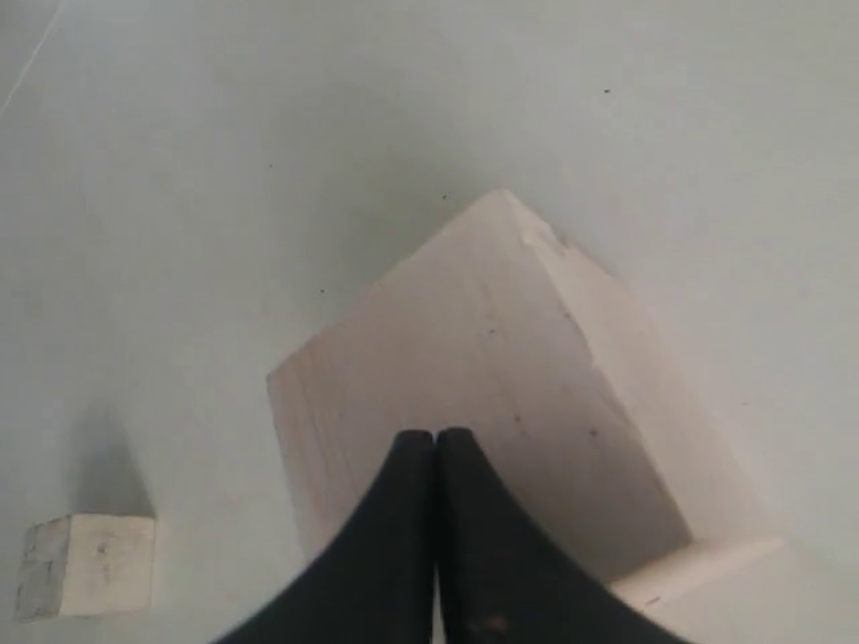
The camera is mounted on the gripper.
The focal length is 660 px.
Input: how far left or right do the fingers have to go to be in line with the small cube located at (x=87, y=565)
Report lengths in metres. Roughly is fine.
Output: 0.15 left
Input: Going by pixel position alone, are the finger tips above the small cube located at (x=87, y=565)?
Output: yes
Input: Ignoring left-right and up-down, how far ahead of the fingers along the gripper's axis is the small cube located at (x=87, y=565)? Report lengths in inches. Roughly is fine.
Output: 5
